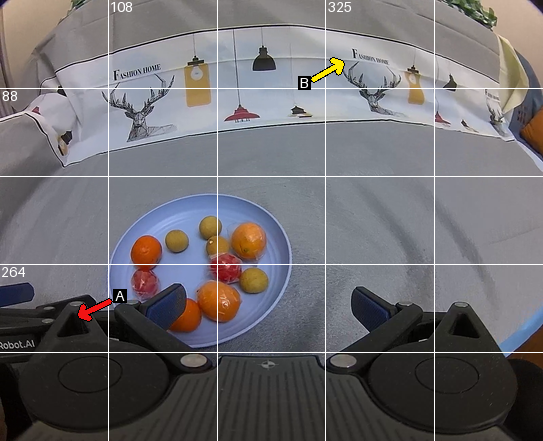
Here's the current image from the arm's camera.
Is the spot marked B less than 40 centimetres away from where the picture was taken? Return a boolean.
False
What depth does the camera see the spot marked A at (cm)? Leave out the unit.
6.8
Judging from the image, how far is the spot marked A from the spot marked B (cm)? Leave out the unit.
70.9
